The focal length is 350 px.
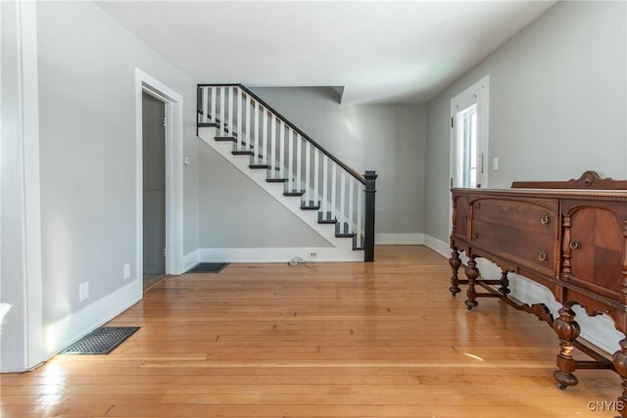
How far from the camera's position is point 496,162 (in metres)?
3.59

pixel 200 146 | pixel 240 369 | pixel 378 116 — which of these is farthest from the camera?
pixel 378 116

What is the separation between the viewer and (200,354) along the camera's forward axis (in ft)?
7.11

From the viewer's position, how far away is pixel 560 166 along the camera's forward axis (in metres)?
2.66

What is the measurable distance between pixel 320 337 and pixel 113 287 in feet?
5.82

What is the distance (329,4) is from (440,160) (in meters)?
3.47

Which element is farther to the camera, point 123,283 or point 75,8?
point 123,283

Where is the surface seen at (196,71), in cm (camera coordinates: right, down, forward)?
(-143, -167, 425)

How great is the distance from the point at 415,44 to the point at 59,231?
3.35 metres

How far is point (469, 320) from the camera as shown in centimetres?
271

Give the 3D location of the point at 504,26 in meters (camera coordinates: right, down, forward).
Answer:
(1.64, -1.57, 3.01)

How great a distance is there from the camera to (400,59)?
3795 mm

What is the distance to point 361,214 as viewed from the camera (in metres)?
4.97

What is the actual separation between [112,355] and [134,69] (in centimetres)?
243

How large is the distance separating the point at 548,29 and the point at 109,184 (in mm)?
3709

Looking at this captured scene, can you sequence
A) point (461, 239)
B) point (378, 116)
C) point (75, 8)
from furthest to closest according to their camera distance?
point (378, 116), point (461, 239), point (75, 8)

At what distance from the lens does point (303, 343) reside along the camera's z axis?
2334mm

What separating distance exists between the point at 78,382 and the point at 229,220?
3.12 meters

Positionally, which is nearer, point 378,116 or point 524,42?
point 524,42

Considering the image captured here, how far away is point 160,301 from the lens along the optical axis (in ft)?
10.6

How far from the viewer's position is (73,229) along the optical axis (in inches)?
94.4

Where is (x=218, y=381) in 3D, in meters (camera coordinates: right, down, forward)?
(-0.51, 0.92, 1.87)

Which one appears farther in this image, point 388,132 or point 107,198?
point 388,132
